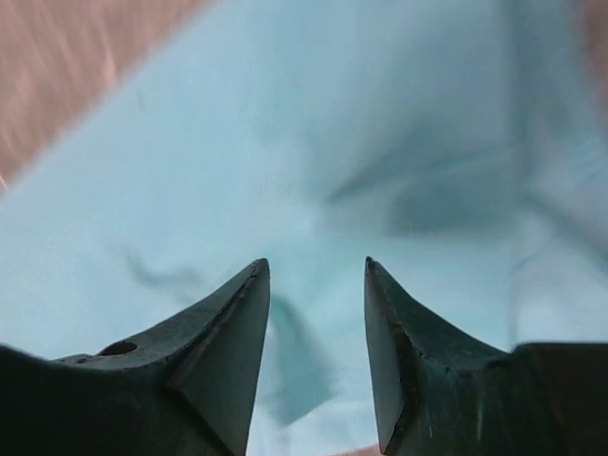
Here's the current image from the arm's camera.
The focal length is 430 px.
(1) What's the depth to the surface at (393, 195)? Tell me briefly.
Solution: The range from the camera to the surface at (393, 195) is 184 millimeters.
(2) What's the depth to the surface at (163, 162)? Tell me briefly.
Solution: The range from the camera to the surface at (163, 162) is 205 millimeters.
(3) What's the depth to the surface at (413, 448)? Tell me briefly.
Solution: The range from the camera to the surface at (413, 448) is 65 millimeters.
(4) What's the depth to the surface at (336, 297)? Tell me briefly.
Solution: The range from the camera to the surface at (336, 297) is 216 millimeters.
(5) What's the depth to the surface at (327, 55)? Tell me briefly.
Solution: The range from the camera to the surface at (327, 55) is 164 millimeters.
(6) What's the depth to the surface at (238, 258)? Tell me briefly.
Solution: The range from the camera to the surface at (238, 258) is 220 millimeters.
